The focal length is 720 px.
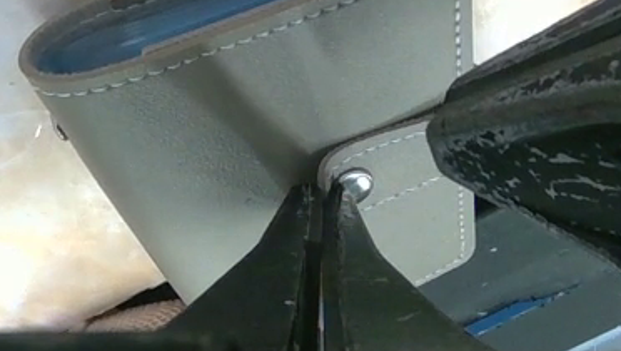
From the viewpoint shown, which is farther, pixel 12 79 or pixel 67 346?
pixel 12 79

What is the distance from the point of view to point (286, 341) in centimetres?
7.5

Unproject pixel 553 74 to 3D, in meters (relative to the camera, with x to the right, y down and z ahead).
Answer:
(0.027, -0.011, 0.078)

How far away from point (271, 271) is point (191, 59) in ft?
0.123

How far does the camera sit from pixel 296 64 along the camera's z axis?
0.123m

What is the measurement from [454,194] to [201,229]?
60mm

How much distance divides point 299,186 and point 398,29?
0.124 ft

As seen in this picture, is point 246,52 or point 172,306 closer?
point 246,52

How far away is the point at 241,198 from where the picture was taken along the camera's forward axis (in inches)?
5.63

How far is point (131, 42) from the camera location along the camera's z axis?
0.120 m

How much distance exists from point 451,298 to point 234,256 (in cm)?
10.7

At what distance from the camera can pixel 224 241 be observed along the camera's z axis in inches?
5.96

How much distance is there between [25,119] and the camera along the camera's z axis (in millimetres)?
140

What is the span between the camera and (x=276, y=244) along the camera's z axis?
11.1 cm

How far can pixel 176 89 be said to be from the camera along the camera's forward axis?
0.386ft

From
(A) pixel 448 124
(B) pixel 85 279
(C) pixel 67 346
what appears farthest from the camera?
(B) pixel 85 279

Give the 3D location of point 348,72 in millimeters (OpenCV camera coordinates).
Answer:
(7, -19, 129)

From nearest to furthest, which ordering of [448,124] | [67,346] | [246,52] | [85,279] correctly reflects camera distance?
[67,346] < [448,124] < [246,52] < [85,279]

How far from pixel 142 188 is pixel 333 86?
0.039 metres

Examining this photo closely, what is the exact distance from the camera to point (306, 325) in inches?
3.41

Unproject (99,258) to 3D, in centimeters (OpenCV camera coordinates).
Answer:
(-5.2, 2.0, 18.0)
